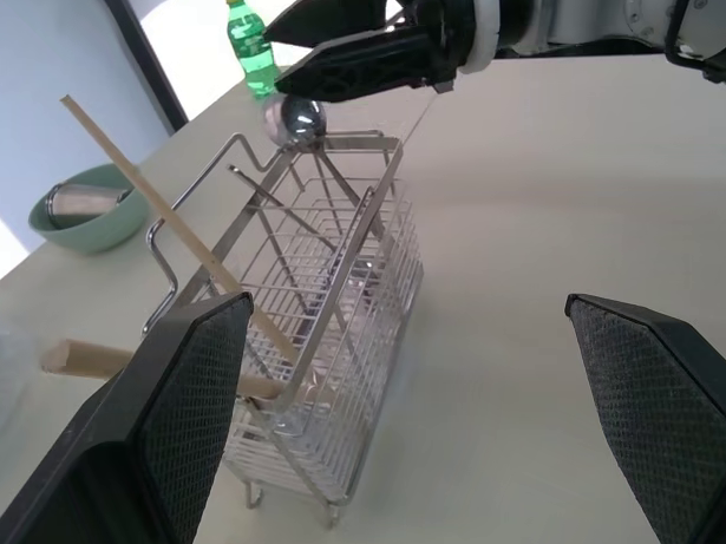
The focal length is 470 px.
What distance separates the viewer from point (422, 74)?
0.229m

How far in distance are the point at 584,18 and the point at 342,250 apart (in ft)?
0.562

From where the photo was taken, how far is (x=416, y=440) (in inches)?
12.09

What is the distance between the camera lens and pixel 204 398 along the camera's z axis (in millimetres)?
75

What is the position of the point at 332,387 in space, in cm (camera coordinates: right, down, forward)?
(-1.8, 6.9, 27.8)

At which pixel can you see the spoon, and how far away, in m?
(295, 119), 0.319 m

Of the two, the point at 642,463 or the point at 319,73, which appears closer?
the point at 642,463

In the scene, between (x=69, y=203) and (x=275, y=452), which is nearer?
(x=275, y=452)

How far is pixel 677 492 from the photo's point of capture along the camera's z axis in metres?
0.067

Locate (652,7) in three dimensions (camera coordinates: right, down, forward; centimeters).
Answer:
(14.3, -13.2, 22.9)

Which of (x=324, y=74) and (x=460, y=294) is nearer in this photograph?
(x=324, y=74)

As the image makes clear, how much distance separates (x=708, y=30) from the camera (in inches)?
9.11

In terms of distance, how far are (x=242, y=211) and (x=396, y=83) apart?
0.384ft

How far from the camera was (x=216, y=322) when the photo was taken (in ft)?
0.269

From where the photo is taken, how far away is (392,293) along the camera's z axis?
0.344m

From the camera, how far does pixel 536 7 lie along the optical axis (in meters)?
0.230

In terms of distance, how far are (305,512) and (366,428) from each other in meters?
0.064

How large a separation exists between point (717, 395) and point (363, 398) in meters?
0.268
